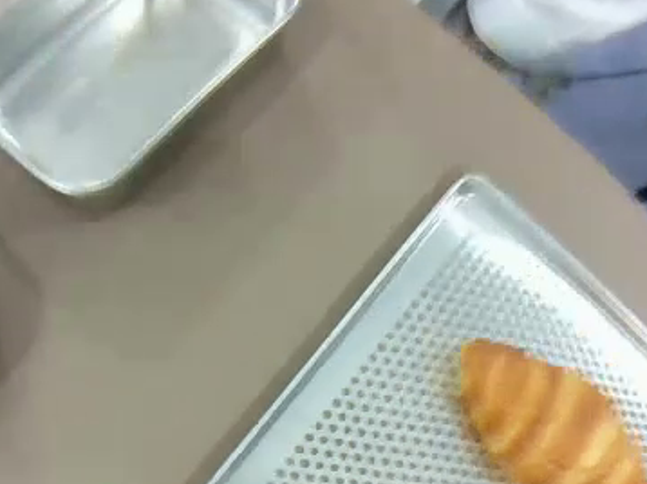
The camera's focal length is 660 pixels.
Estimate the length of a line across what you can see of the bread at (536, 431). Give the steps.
Real size ≈ 7.1 cm
Endpoints: (490, 461), (599, 392)
Size in pixels = √((599 - 490)² + (461 - 392)²) = 129 px
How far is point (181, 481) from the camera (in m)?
0.337
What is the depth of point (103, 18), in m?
0.365
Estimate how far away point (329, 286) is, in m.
0.369
